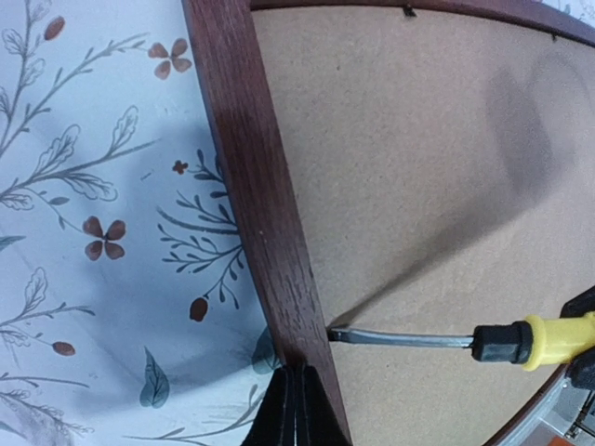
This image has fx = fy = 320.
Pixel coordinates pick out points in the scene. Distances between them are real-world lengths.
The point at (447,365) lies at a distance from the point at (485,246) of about 62 mm.
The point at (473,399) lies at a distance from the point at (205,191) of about 196 mm.
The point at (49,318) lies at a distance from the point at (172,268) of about 46 mm.
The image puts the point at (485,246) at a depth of 128 mm.
